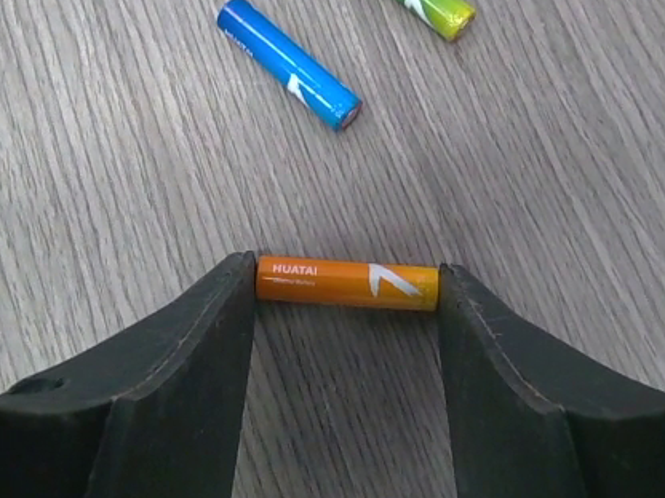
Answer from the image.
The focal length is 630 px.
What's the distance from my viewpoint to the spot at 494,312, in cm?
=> 10.8 cm.
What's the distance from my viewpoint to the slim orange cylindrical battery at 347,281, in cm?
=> 14.3 cm.
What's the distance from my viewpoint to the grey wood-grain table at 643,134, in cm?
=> 15.8 cm.
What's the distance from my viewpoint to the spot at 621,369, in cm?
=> 15.0 cm.
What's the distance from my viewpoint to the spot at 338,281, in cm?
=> 14.3 cm.
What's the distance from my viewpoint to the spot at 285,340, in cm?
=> 15.2 cm.
